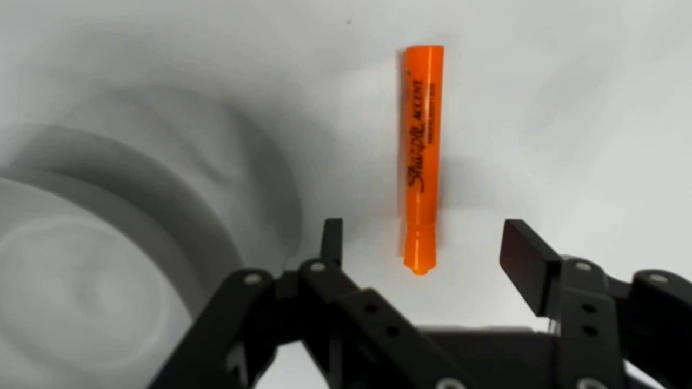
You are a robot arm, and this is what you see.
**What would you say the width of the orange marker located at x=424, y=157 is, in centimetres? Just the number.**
1.7

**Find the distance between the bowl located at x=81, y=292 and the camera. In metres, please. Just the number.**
0.215

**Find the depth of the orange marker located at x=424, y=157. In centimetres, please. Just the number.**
19.8

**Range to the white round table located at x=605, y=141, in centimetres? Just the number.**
21.9

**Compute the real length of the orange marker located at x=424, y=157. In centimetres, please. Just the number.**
11.8

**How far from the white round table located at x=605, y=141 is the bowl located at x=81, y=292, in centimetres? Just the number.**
29.8

